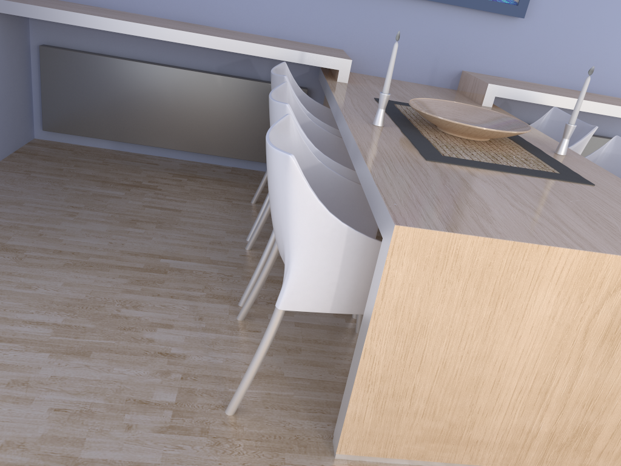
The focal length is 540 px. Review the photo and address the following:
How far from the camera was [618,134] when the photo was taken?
141 inches

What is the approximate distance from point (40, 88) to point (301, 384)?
2528mm

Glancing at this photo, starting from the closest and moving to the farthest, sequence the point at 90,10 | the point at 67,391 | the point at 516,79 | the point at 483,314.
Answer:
the point at 483,314 → the point at 67,391 → the point at 90,10 → the point at 516,79

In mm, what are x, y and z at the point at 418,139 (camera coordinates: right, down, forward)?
(392, -339, 1958)

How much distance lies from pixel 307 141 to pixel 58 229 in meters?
1.27

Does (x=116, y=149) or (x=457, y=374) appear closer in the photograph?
(x=457, y=374)

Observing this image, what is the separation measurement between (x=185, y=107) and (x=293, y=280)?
7.17ft

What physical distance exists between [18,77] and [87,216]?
1129 mm

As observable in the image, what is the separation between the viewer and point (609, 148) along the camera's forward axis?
7.87 ft

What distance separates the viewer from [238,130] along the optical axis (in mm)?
3361

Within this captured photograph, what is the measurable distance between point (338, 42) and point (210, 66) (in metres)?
0.78

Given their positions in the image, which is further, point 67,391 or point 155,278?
point 155,278

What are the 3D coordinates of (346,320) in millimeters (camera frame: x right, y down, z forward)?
(142, 344, 2124)

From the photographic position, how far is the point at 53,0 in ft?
9.88

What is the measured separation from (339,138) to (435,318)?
1.18 m

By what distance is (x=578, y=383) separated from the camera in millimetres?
1418

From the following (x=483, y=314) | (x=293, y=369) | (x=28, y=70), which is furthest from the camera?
(x=28, y=70)

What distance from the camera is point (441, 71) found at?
11.0ft

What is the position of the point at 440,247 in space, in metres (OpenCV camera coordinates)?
(0.30, 0.03, 1.22)

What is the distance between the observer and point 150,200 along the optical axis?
2.84 m

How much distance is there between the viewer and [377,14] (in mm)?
3189

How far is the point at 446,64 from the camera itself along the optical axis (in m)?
3.33

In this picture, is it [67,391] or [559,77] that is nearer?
[67,391]
